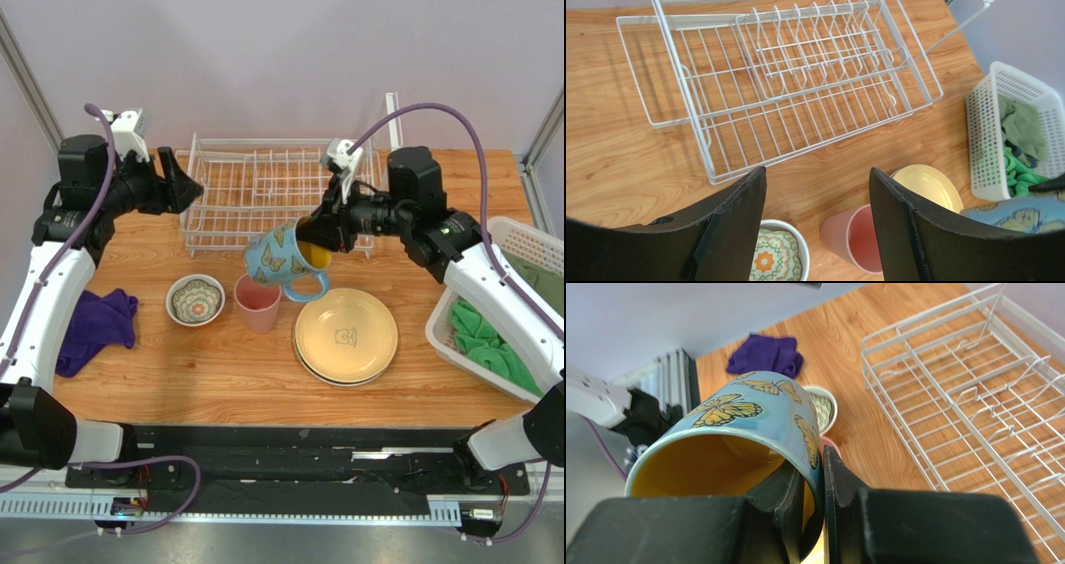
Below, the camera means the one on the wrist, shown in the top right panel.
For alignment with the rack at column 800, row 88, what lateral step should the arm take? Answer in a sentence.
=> The side-to-side move that centers the gripper on the rack at column 800, row 88 is 38 millimetres left.
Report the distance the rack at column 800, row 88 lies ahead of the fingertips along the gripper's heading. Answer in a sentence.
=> Depth-wise, along the approach, the rack at column 800, row 88 lies in front of the fingers by 318 millimetres.
